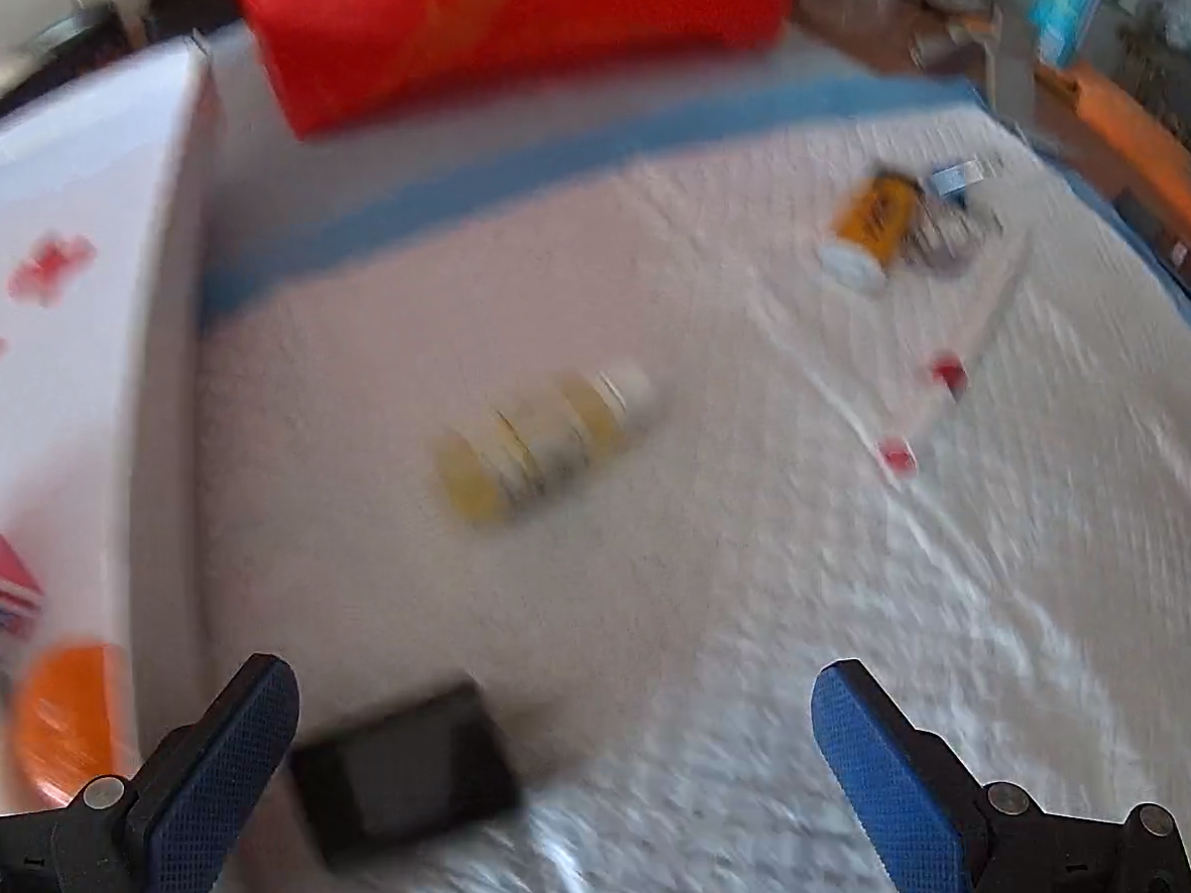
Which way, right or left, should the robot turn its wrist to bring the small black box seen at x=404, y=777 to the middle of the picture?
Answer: left
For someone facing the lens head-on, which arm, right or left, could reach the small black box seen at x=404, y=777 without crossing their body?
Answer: right
